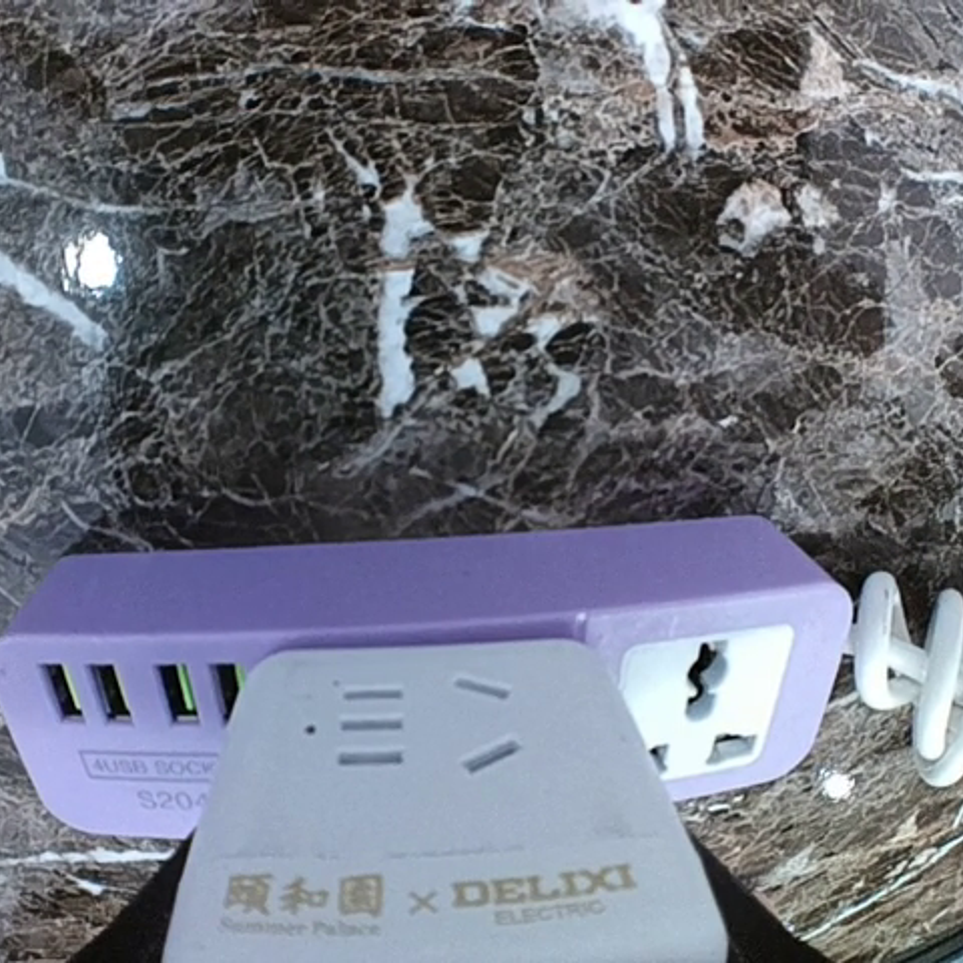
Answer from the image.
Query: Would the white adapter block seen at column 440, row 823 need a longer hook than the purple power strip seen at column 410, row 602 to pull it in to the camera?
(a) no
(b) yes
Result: (a)
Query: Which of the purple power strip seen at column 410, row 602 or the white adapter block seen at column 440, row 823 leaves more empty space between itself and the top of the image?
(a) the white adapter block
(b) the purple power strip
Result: (a)
